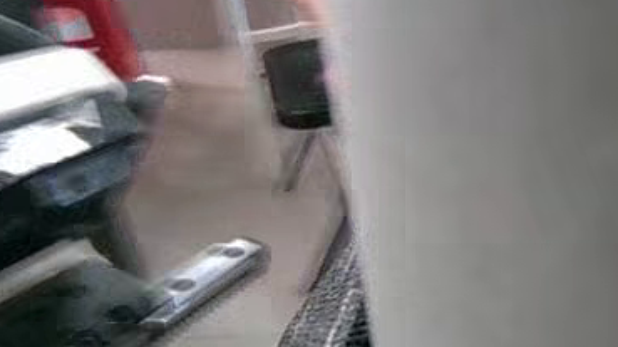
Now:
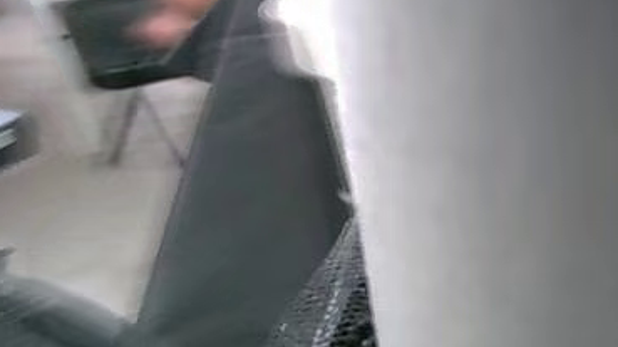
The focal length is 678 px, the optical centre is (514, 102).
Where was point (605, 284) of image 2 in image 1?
out of view
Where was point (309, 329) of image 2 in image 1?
on the gripper
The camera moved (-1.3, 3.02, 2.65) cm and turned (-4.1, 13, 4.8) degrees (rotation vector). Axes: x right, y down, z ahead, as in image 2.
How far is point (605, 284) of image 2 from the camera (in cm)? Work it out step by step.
Same point in image 1: out of view, so can't triangulate
Estimated depth ≈ 4.9 cm
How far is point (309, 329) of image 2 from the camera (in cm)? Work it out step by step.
Same point in image 1: it moves with the camera, so can't triangulate
Estimated depth ≈ 6.5 cm
